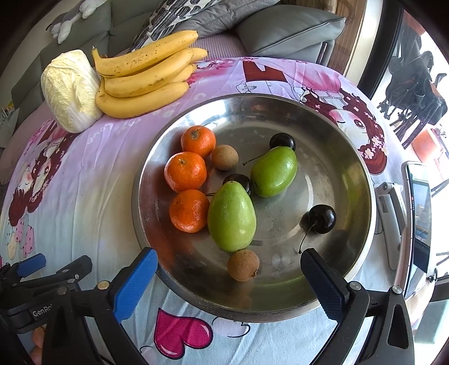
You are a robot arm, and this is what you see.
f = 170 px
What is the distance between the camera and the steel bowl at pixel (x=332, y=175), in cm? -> 16.6 centimetres.
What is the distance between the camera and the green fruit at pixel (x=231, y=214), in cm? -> 11.8 centimetres.
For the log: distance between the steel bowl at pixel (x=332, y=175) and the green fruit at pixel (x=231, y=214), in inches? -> 5.1 inches.
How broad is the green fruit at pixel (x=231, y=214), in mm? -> 36 millimetres.
